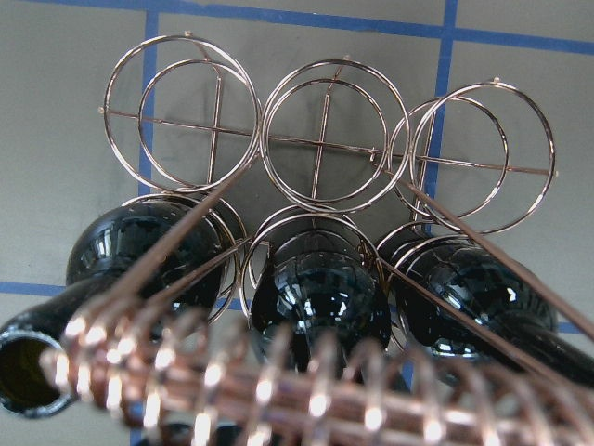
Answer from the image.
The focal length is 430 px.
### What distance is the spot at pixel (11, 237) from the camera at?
36.2 cm from the camera.

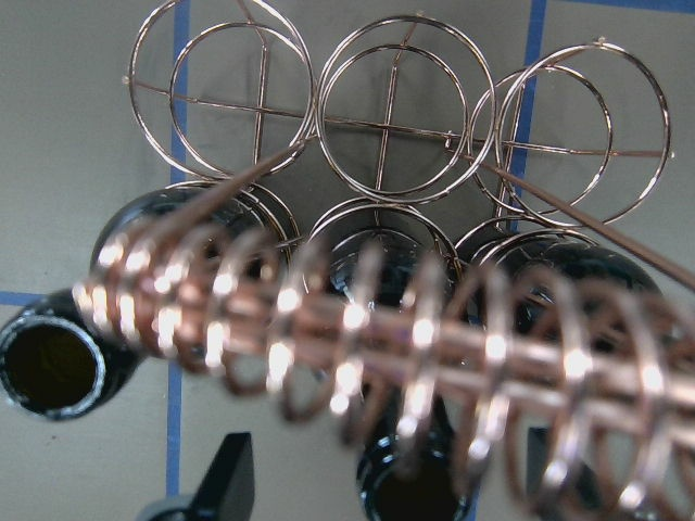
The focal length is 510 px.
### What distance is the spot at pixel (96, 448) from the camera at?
39.3 cm from the camera.

